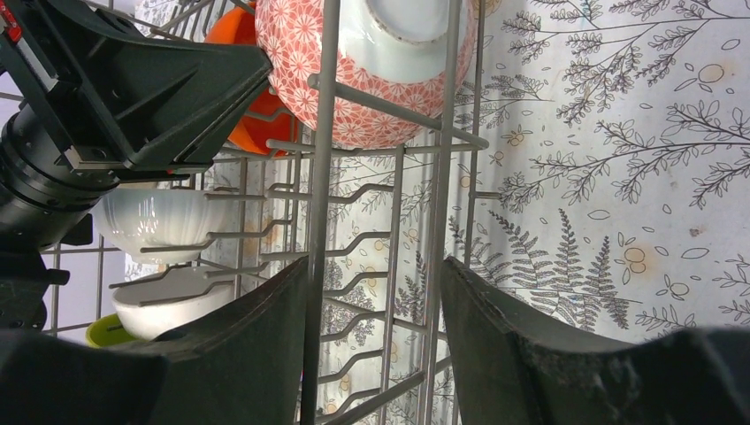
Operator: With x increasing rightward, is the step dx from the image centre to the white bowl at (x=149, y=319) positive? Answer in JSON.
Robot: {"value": "no"}
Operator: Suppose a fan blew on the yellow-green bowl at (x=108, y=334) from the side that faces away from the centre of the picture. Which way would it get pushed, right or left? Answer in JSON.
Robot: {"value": "right"}
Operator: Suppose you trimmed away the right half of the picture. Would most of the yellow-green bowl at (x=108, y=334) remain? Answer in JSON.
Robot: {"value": "yes"}
